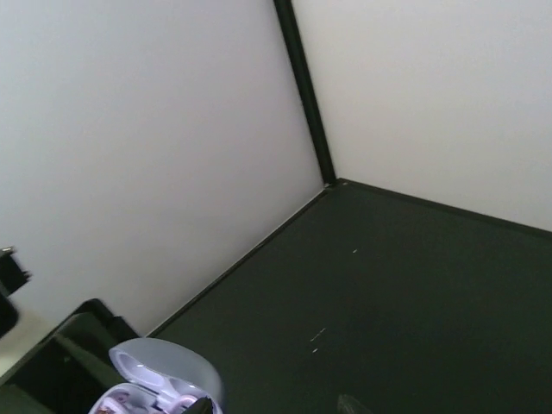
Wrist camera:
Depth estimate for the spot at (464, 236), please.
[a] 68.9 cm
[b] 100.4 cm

[a] 68.9 cm

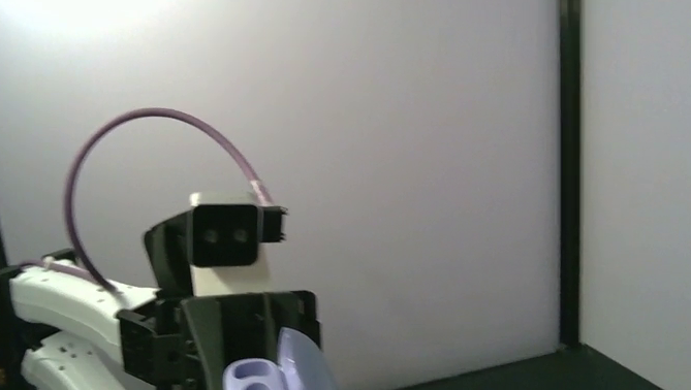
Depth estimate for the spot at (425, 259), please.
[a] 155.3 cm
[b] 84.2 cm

[b] 84.2 cm

